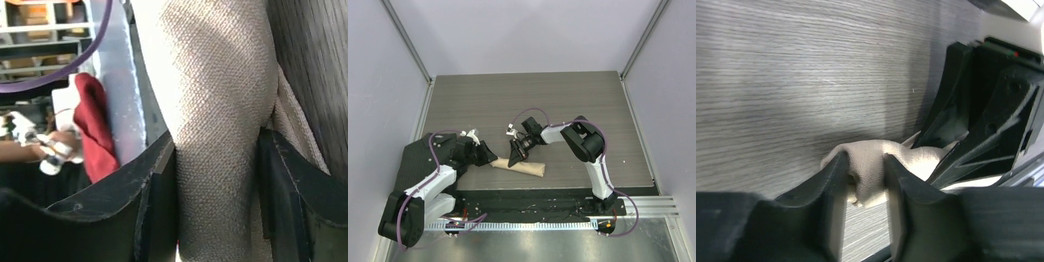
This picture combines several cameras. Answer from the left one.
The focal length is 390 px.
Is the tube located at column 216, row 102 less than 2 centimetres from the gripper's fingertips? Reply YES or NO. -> NO
